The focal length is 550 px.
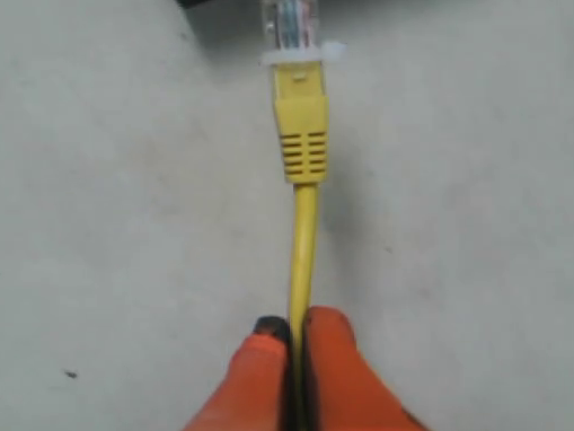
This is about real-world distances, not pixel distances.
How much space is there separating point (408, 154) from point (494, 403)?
0.082m

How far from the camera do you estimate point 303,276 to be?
0.382ft

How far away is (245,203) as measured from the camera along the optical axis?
16.3 cm

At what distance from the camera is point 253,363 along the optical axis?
0.094 m

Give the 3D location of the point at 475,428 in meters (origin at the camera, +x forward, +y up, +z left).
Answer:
(0.175, -0.066, -0.059)

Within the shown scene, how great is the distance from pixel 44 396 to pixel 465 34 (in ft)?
0.535

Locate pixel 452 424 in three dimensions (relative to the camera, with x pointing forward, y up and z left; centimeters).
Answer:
(17.5, -6.5, -5.2)

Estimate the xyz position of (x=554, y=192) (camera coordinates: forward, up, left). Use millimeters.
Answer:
(164, 7, -79)

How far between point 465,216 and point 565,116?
4.0 centimetres

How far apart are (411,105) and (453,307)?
62 mm

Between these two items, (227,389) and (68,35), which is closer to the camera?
(227,389)

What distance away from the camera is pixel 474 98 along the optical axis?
0.522ft

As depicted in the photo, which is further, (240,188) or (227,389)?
(240,188)

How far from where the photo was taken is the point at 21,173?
161mm

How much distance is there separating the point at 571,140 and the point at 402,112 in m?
0.050

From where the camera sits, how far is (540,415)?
0.574ft

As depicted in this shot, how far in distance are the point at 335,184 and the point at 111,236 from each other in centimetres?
6.7

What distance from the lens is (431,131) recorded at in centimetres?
16.0

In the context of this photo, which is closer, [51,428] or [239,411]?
[239,411]

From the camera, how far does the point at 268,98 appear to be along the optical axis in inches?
6.24

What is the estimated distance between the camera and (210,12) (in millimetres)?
155
